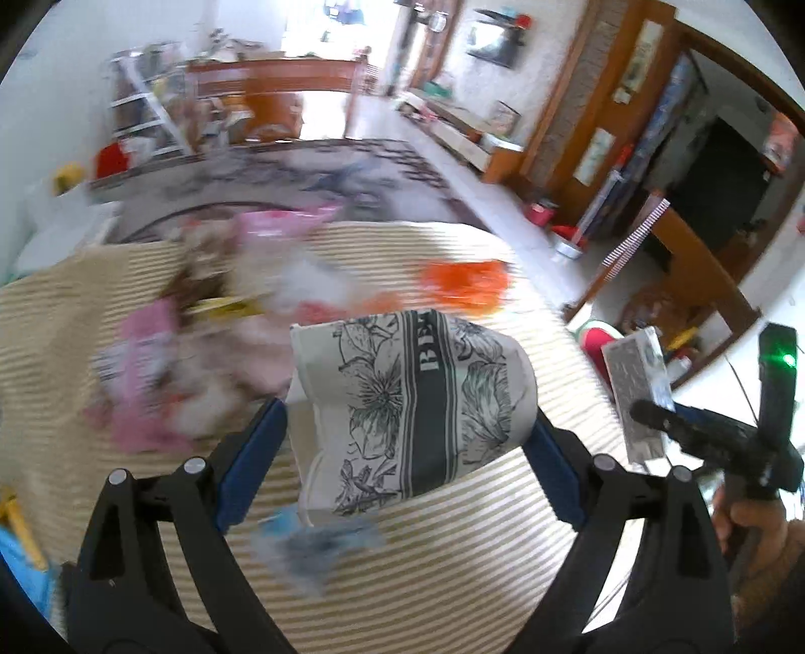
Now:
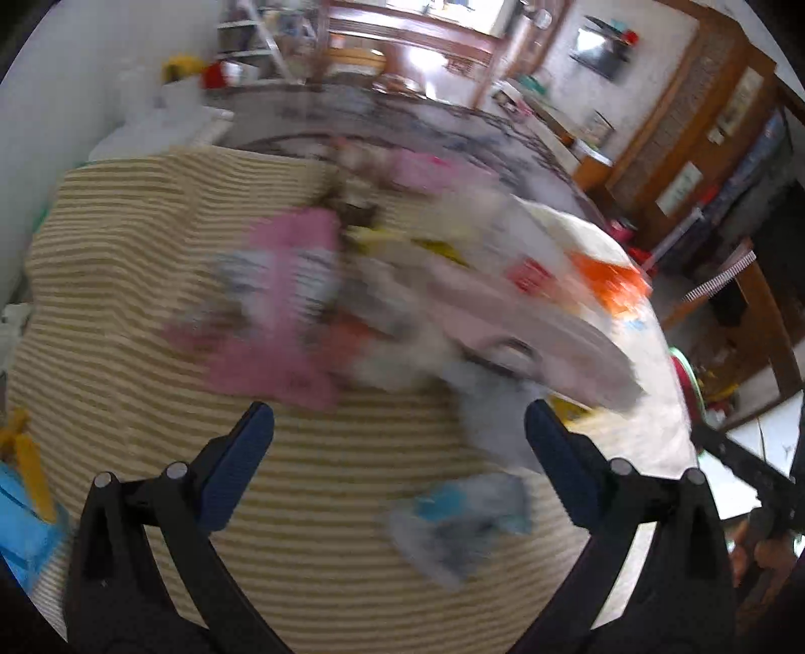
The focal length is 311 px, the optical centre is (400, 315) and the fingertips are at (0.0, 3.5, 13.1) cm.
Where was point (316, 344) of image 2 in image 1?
[156, 408]
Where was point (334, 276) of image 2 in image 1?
[167, 353]
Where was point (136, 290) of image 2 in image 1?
[65, 381]
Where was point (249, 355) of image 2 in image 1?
[125, 423]
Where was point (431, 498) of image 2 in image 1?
[272, 518]
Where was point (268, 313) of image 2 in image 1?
[124, 391]
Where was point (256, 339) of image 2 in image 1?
[124, 411]
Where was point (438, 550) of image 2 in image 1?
[292, 560]
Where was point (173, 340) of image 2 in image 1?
[89, 418]
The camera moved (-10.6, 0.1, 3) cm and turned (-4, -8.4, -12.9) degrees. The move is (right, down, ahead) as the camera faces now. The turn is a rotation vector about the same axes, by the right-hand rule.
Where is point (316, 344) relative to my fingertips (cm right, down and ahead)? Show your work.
Same point in image 1: (156, 408)
Lens distortion: too large to triangulate
Depth by eye ≈ 14.8 cm
Right of the camera = (x - centre x) × depth / focal length = (316 - 400) × 14.8 / 311 = -4.0 cm
Down from the camera = (y - centre y) × depth / focal length = (344 - 315) × 14.8 / 311 = 1.4 cm
From the fingertips = (right, down, depth) - fingertips = (-4.0, 1.4, 14.8) - (0.0, 3.5, 13.1) = (-4.0, -2.1, 1.7) cm
Between the fingers? no
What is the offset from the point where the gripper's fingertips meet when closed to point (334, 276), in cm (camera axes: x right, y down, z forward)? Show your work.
Same point in image 1: (167, 353)
Lens distortion: too large to triangulate
Depth by eye ≈ 16.3 cm
Right of the camera = (x - centre x) × depth / focal length = (334 - 400) × 16.3 / 311 = -3.5 cm
Down from the camera = (y - centre y) × depth / focal length = (276 - 315) × 16.3 / 311 = -2.0 cm
From the fingertips = (right, down, depth) - fingertips = (-3.5, -2.0, 16.3) - (0.0, 3.5, 13.1) = (-3.5, -5.5, 3.2) cm
Between the fingers? no
